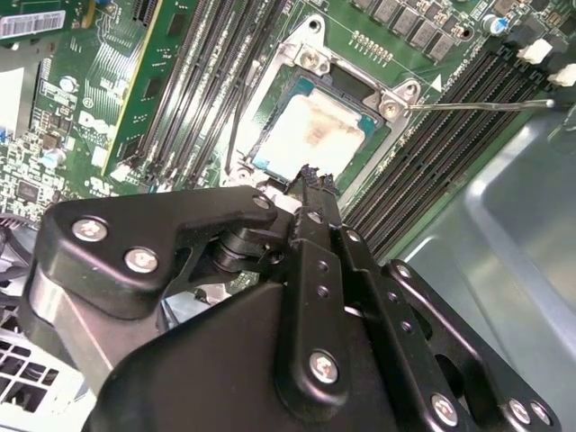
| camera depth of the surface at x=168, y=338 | 0.06 meters. |
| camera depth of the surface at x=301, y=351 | 0.06 meters. |
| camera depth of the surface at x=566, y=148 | 0.16 meters. |
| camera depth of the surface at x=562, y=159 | 0.16 meters. |
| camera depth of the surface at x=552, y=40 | 0.15 meters. |
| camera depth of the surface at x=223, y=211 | 0.10 meters. |
